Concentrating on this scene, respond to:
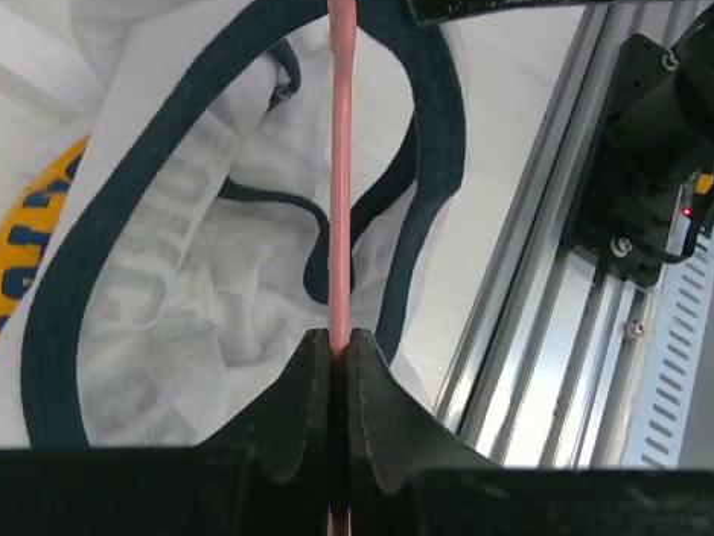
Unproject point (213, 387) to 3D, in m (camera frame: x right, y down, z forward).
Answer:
(-0.053, 0.044, 0.218)

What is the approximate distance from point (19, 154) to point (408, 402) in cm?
27.2

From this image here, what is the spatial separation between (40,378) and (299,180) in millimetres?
145

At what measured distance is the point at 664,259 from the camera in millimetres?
386

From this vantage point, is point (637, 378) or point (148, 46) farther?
point (637, 378)

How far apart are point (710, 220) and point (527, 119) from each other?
0.158m

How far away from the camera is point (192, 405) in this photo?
8.37 inches

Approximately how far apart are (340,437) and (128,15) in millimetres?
162

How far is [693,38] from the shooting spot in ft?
1.074

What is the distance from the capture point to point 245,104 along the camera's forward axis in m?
0.247

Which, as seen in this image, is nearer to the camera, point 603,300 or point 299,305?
point 299,305

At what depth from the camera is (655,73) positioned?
1.477 ft

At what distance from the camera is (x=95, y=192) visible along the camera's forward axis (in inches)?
6.91

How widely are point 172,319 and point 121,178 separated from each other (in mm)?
70

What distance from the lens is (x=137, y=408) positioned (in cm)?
20.6

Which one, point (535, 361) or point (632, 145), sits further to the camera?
point (632, 145)

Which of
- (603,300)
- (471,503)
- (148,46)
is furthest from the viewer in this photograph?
(603,300)

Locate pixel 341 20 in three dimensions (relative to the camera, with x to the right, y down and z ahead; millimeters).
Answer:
(-3, -49, 118)

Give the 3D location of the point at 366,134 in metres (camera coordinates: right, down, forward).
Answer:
(0.005, -0.081, 0.361)

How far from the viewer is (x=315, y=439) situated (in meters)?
0.082

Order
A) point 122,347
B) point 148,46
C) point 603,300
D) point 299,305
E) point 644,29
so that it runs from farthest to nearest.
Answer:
point 644,29, point 603,300, point 299,305, point 122,347, point 148,46

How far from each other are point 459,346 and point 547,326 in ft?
0.204

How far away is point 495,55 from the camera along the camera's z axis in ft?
1.368
